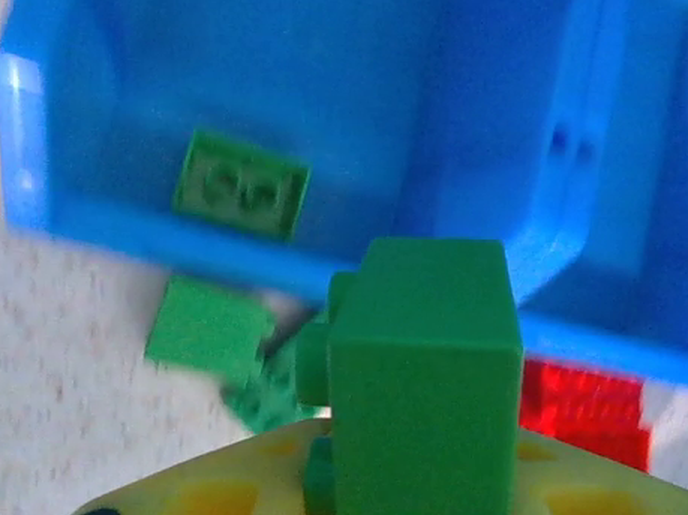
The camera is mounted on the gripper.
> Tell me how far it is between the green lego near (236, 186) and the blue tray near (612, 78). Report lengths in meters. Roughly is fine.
approximately 0.14 m
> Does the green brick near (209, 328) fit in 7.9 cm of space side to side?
yes
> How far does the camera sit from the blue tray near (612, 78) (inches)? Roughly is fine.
approximately 7 in
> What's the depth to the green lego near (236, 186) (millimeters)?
approximately 233 mm
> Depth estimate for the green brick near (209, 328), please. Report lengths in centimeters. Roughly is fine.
approximately 22 cm
